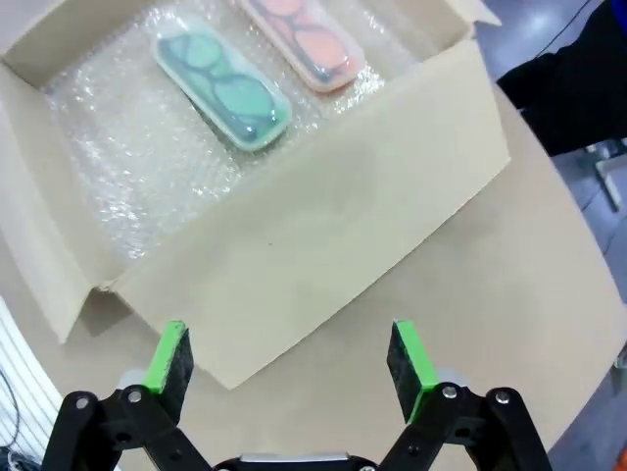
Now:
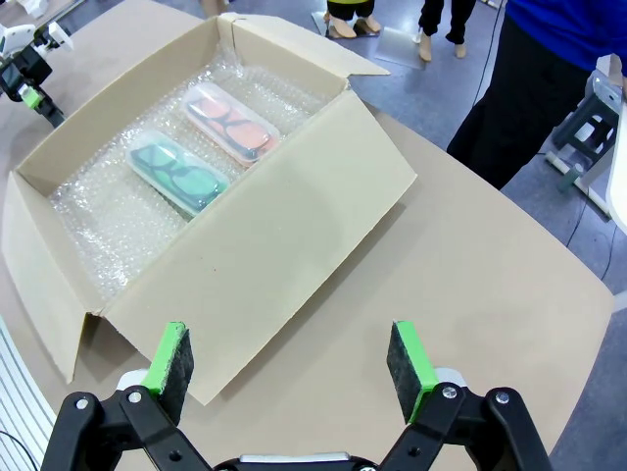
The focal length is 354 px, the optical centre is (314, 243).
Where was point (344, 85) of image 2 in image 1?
[466, 32]
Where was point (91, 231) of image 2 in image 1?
[93, 140]
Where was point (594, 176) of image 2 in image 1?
[615, 163]
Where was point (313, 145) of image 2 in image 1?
[422, 100]
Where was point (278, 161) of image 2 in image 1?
[379, 113]
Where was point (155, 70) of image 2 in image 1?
out of view
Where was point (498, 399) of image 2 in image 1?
on the gripper
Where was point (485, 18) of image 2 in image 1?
out of view
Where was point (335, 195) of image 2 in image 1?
[430, 169]
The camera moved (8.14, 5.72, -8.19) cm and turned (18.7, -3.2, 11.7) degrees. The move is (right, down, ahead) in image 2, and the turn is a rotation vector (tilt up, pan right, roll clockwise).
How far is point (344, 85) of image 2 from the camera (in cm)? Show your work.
Same point in image 1: (466, 32)
Lens distortion: too large to triangulate
Depth ≈ 37.3 cm
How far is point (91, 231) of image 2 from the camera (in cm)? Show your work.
Same point in image 1: (93, 140)
Lens distortion: too large to triangulate
Depth ≈ 39.0 cm
